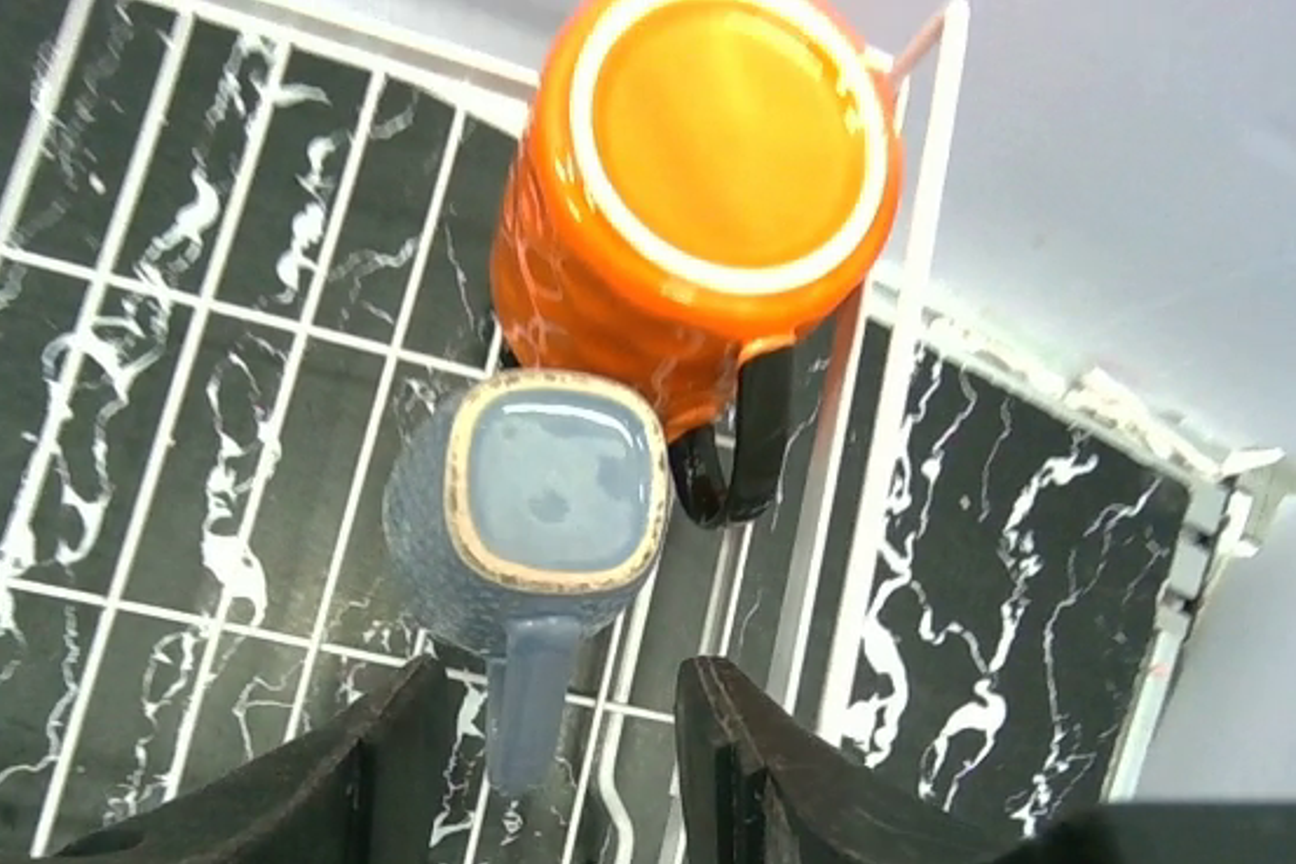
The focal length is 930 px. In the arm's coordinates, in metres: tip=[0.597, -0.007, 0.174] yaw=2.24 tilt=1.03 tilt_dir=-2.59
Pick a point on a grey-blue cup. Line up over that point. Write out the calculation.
Grey-blue cup: at (544, 499)
Spot straight below the gripper: (530, 678)
Gap right in the picture ≈ 0.000 m
Gap up in the picture ≈ 0.032 m
Picture right, in the arm's axes = (cos(yaw), sin(yaw)) = (cos(2.24), sin(2.24)) = (-0.620, 0.784)
Picture up, in the arm's axes = (-sin(yaw), cos(yaw)) = (-0.784, -0.620)
Move = gap right * picture right + gap up * picture up = 0.000 * (-0.620, 0.784) + 0.032 * (-0.784, -0.620) = (-0.025, -0.020) m
New position = tip + move = (0.597, -0.007) + (-0.025, -0.020) = (0.572, -0.027) m
Distance to move = sqrt((-0.025)^2 + (-0.020)^2) = 0.032 m
Already lined up (within 0.02 m)? 0.032 >= 0.02, so no
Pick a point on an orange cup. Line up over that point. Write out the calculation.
Orange cup: at (704, 174)
Spot straight below the gripper: (530, 678)
Gap right in the picture ≈ 0.033 m
Gap up in the picture ≈ 0.103 m
Picture right, in the arm's axes = (cos(yaw), sin(yaw)) = (cos(2.24), sin(2.24)) = (-0.620, 0.784)
Picture up, in the arm's axes = (-sin(yaw), cos(yaw)) = (-0.784, -0.620)
Move = gap right * picture right + gap up * picture up = 0.033 * (-0.620, 0.784) + 0.103 * (-0.784, -0.620) = (-0.101, -0.038) m
New position = tip + move = (0.597, -0.007) + (-0.101, -0.038) = (0.496, -0.045) m
Distance to move = sqrt((-0.101)^2 + (-0.038)^2) = 0.108 m
Already lined up (within 0.02 m)? 0.108 >= 0.02, so no
